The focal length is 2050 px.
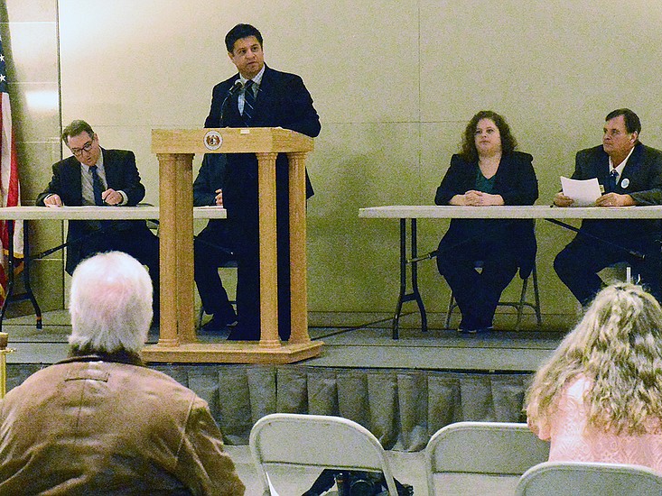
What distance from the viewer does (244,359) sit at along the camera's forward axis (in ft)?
30.0

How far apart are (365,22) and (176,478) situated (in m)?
9.90

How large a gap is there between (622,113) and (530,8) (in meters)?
2.40

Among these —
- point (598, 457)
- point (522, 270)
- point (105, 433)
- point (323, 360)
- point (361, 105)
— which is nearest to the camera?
point (105, 433)

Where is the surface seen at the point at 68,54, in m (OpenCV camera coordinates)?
(-1.88, -1.39, 14.71)

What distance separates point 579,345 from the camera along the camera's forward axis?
522 cm

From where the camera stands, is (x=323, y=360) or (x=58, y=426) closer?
(x=58, y=426)

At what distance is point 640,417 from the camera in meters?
4.89

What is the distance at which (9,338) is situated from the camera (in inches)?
445

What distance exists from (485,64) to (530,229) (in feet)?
7.78

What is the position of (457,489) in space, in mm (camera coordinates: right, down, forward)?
(508, 971, 8251)

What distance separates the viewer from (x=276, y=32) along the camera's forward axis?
46.6 ft

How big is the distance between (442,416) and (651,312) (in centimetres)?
384

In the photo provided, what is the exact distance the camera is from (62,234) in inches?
580

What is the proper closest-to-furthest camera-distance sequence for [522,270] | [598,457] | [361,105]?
1. [598,457]
2. [522,270]
3. [361,105]

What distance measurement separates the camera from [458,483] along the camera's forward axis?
331 inches

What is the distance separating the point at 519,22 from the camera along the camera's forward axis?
13.6 metres

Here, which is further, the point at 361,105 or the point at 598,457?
the point at 361,105

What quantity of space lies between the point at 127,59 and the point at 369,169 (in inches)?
77.5

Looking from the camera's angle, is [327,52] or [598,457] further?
[327,52]

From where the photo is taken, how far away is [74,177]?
12.4m

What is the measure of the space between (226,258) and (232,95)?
211 centimetres

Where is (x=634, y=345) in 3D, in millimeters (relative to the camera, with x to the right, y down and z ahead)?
(753, 243, 5095)
